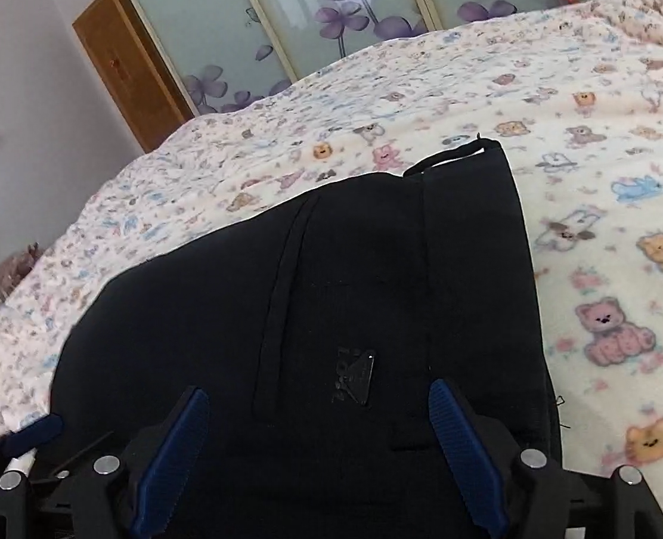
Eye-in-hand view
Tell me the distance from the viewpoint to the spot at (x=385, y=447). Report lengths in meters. 0.110 meters from the camera.
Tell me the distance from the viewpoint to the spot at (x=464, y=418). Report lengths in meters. 0.084 meters from the camera.
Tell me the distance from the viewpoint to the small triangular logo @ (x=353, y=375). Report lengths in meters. 0.132 meters from the camera.
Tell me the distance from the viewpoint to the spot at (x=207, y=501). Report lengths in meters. 0.117 meters from the camera.
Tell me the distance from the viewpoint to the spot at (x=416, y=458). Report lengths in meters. 0.103 meters from the camera.
